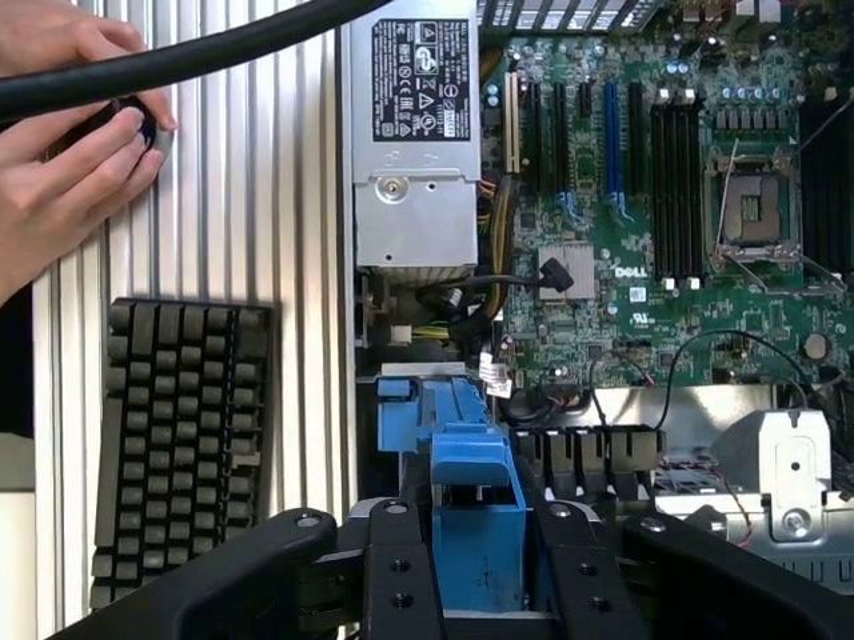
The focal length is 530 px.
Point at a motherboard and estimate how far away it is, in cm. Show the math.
Pixel: (686, 163)
Endpoints: (667, 30), (671, 363)
Size in pixels = sqrt((671 - 667)**2 + (363 - 30)**2) = 333 px
Physical size ~ 27.3 cm
Distance from the camera = focal length * physical size / size in pixels = 530 * 27.3 / 333 = 43.5 cm
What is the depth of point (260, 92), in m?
0.43
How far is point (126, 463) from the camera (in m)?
0.40
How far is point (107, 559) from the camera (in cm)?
39.8
